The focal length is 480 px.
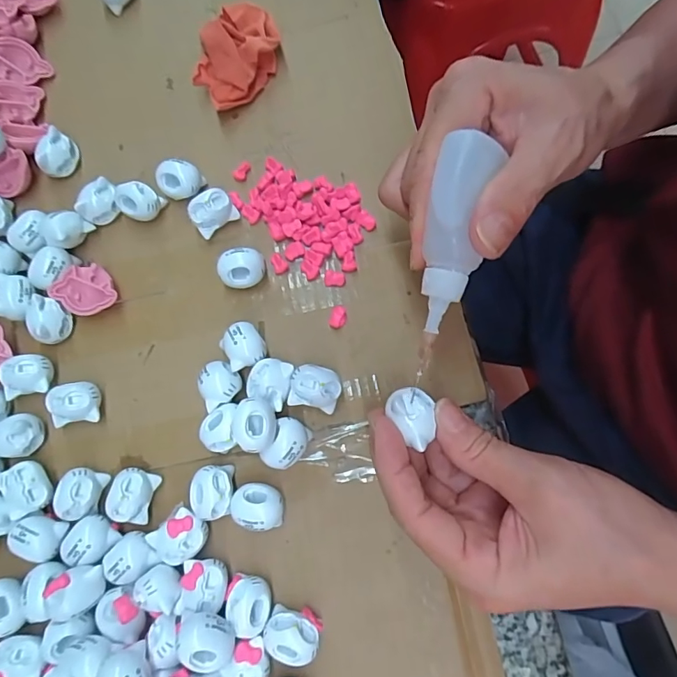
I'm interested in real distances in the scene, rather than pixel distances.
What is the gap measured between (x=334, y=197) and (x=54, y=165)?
0.17 meters

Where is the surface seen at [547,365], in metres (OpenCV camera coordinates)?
(0.173, 0.023, 0.396)

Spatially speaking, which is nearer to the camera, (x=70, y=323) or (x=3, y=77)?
(x=70, y=323)

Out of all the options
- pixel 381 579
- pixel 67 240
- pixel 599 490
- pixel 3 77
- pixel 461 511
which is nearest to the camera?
pixel 599 490

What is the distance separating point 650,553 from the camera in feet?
0.56

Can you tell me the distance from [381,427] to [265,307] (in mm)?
109

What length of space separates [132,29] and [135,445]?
285 mm

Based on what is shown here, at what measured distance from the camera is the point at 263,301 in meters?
0.27

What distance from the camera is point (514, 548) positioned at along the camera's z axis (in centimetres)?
18.2

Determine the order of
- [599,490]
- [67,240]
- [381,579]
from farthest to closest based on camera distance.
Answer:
1. [67,240]
2. [381,579]
3. [599,490]

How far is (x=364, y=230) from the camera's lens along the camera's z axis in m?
0.28

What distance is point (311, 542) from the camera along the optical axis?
242 millimetres

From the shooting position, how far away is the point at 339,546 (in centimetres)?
24.1

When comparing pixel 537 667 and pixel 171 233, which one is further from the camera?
pixel 171 233

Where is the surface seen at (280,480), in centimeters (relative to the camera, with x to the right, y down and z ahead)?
(-3.0, 7.4, 24.7)

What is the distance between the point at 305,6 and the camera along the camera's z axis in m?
0.31

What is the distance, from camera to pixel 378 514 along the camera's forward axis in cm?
24.3

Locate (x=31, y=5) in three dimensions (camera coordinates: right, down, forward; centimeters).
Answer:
(-20.2, -21.8, 31.3)

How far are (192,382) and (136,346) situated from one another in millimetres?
40

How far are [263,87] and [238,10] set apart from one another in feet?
0.15

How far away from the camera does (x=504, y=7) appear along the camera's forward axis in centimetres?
64.4

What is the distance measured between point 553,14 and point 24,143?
69.5cm

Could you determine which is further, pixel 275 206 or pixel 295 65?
pixel 295 65
